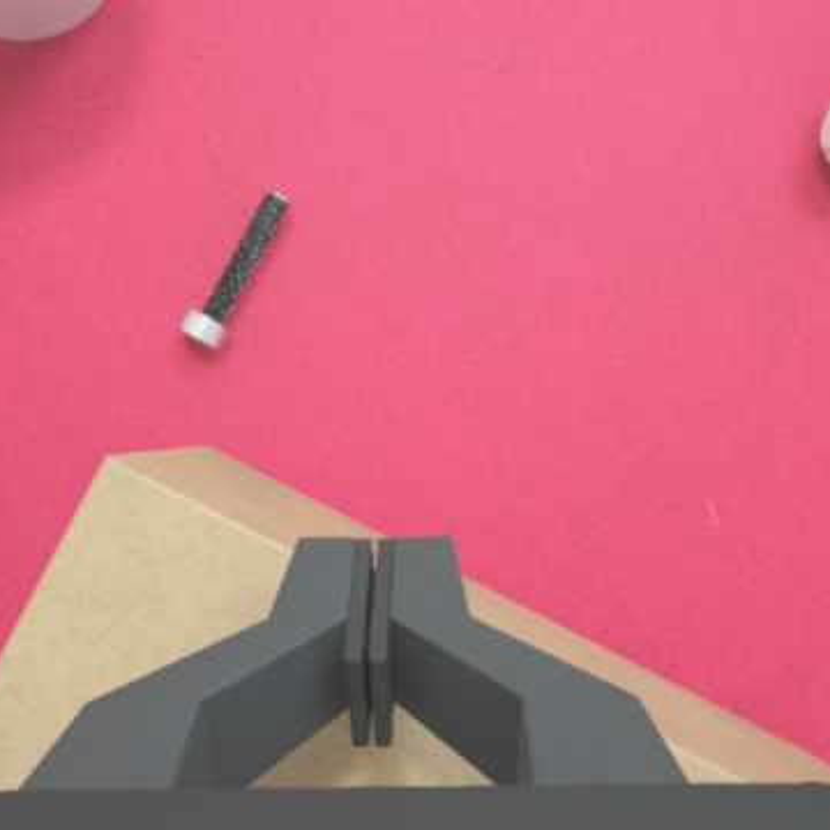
Check the distance from my fingertips to the bolt near (236,273). Answer in a sentence. -> From the end effector fingertips to the bolt near (236,273) it is 12.6 cm.
The spot at (651,363) is to the right of the end effector, true? Write 1 for yes and 0 for no. -> 1
How far forward of the tool tip is the spot at (651,363), along the tool axis? Answer in a sentence. -> Counting only the direction the gripper points, the spot at (651,363) is ahead of the jaw tips by 12.1 cm.
